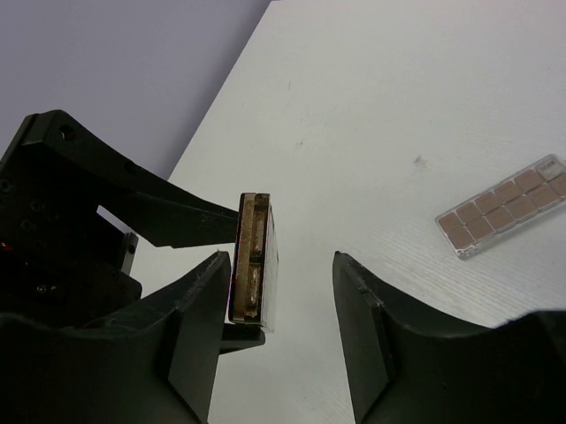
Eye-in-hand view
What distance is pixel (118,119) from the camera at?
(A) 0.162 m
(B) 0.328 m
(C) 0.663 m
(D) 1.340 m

C

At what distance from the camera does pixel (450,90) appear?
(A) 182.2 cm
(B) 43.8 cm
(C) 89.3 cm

B

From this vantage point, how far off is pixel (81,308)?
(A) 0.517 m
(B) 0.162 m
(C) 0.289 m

B

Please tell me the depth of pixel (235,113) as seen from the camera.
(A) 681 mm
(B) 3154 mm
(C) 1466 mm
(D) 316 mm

A

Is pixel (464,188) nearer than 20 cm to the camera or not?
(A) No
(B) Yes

A

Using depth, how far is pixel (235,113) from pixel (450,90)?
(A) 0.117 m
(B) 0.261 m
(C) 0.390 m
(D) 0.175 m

C

